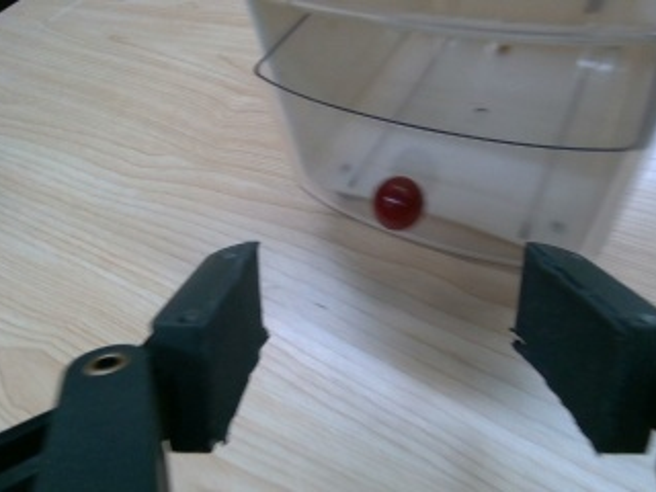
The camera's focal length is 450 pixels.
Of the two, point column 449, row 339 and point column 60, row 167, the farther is point column 60, row 167.
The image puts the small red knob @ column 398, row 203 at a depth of 18 cm.
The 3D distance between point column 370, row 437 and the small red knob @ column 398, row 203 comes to 9 cm.
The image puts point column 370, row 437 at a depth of 16 cm.
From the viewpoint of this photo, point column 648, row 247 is 17 cm away.
